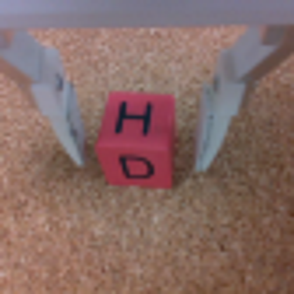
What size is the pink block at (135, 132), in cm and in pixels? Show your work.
True span ≈ 4.4 cm
Endpoints: (132, 182), (139, 94)
Apparent span = √((139 − 132)² + (182 − 94)²) = 88 px
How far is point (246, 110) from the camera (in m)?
0.221
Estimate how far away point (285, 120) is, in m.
0.214
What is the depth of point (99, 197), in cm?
19.4
